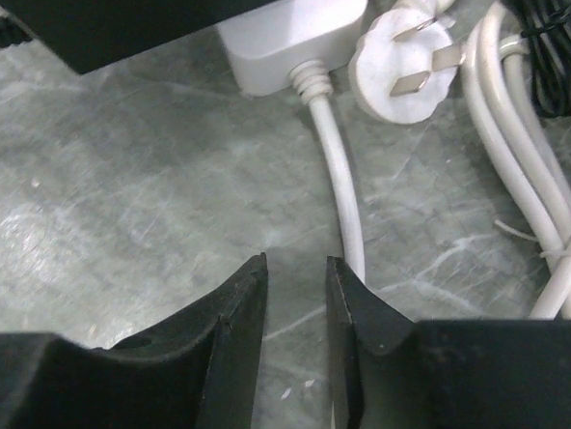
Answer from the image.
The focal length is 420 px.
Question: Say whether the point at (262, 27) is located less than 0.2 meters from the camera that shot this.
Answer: yes

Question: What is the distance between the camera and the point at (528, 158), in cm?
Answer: about 13.9 centimeters

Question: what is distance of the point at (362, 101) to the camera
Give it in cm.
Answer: about 13.1 centimeters

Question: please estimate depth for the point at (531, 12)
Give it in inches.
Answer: about 5.1 inches

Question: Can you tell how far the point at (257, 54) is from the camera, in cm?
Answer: about 13.1 centimeters

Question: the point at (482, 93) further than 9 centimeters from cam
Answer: yes

